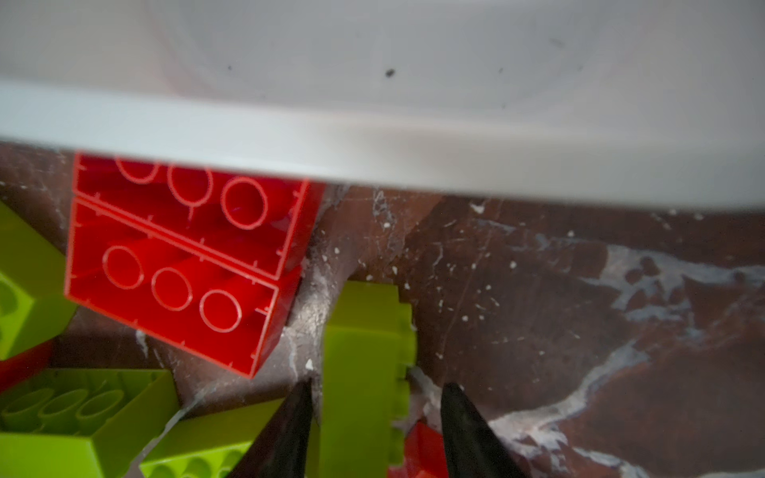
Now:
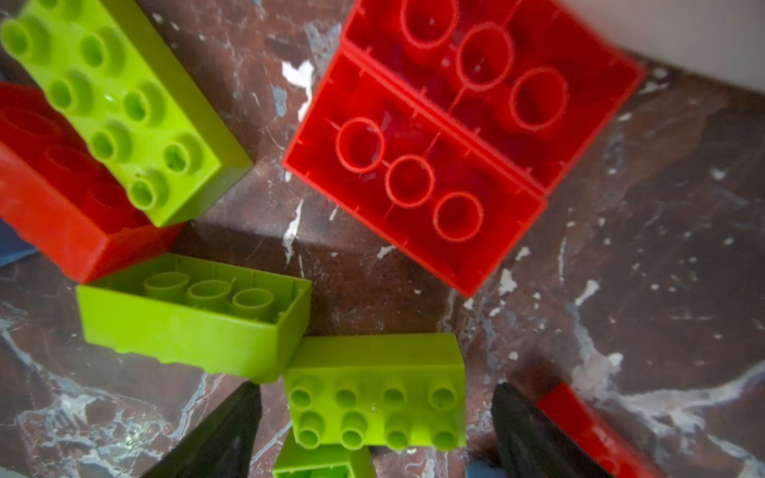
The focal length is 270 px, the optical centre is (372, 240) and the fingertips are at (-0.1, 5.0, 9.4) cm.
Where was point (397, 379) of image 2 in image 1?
[226, 462]
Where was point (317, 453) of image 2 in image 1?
out of view
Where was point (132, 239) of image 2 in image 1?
out of view
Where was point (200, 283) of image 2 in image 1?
[58, 397]
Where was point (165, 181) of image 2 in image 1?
out of view
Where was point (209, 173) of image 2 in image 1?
[28, 309]
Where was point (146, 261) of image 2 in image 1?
[19, 384]
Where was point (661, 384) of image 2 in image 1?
[509, 408]
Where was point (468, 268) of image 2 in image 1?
[247, 352]
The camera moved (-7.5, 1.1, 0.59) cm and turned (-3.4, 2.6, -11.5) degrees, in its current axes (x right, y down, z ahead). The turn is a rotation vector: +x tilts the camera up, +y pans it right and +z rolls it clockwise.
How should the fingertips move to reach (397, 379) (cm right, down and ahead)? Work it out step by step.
In image 1: (226, 462)
Lens distortion: small
Without the rotation = (226, 462) rotated by (3.4, -2.6, 11.5) degrees = (177, 409)
Parallax in x = 177 - 397 = -220 px
Pixels from centre = 177 - 372 = -195 px
Depth = (focal length * move right - pixels from centre * move ahead) / parallax = (270 * (-7.5) - (-195) * 0.59) / (-220) = (-2025 - (-115.05)) / (-220) = -1909.95 / (-220) = 8.7 cm
Right of the camera ≈ 0.8 cm
Down from the camera ≈ 4.2 cm
Offset = (right, down, depth) - fingertips = (0.8, 4.2, 8.7) - (-0.1, 5.0, 9.4) = (0.9, -0.8, -0.7) cm
Is that point where the fingertips would close? maybe
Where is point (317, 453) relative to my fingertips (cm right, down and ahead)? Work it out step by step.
In image 1: out of view, so can't triangulate
Depth by eye ≈ 10.3 cm
Right of the camera ≈ -2.1 cm
Down from the camera ≈ 7.6 cm
Offset = (right, down, depth) - fingertips = (-2.1, 7.6, 10.3) - (-0.1, 5.0, 9.4) = (-2.0, 2.6, 0.9) cm
Is that point where the fingertips would close? no
